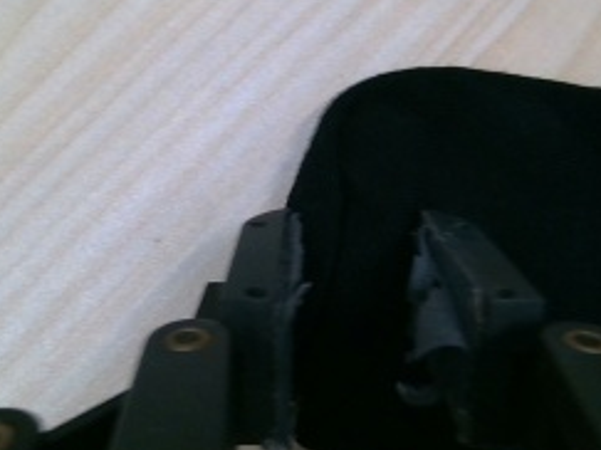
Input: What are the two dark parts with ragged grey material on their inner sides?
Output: The gripper's fingers
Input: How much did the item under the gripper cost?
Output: The photo doesn't show its price, so I can't tell.
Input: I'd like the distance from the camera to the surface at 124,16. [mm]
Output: 130
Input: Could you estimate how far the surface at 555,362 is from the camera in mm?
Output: 63
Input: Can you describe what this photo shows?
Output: A dark, soft-looking piece of fabric with a rounded corner lies on a pale surface with wood-like grain. Two dark gripper fingers with worn, ragged inner pads reach in from the bottom of the view, one on each side of the fabric's edge area.
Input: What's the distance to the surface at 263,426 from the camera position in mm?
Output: 71
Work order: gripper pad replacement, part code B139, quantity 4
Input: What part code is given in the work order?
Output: B139
